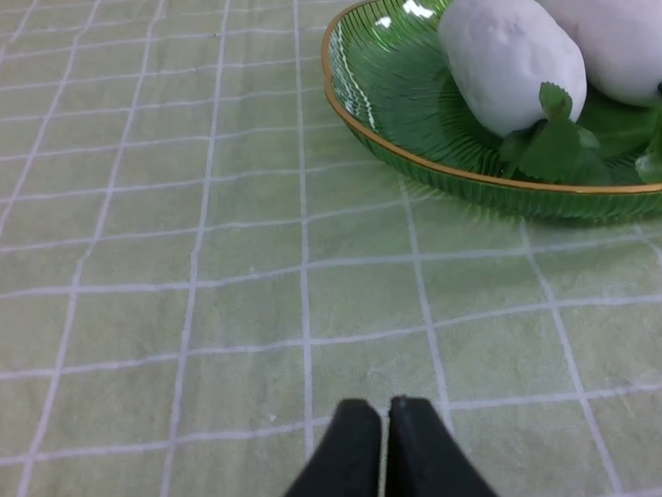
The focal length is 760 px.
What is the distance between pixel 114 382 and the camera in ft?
0.946

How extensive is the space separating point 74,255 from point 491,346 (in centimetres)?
19.1

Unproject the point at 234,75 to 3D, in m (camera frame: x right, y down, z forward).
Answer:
(-0.058, -0.105, 0.471)

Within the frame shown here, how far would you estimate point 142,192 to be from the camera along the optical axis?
0.384 meters

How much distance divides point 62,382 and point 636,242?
23.5 cm

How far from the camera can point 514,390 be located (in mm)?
264

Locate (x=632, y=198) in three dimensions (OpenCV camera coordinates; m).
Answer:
(0.116, -0.019, 0.291)

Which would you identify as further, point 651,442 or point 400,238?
point 400,238

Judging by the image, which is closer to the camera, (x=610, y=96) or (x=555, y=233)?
(x=555, y=233)

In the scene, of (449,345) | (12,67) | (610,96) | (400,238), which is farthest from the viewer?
(12,67)

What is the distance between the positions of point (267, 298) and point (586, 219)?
14.1cm

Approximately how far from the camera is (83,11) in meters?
0.567

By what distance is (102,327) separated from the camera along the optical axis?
31.2cm

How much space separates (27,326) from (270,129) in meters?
0.166

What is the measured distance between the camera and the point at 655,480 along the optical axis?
23.3 centimetres

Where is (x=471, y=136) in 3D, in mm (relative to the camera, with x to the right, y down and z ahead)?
(71, -57, 385)

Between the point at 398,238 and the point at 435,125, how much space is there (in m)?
0.091

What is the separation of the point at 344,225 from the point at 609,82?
154 mm

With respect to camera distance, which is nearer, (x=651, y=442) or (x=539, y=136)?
(x=651, y=442)

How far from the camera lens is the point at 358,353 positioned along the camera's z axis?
28.5cm

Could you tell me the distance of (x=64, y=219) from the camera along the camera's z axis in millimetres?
373

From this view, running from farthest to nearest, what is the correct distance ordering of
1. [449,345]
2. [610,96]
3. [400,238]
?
[610,96] > [400,238] > [449,345]

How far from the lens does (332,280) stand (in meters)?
0.318
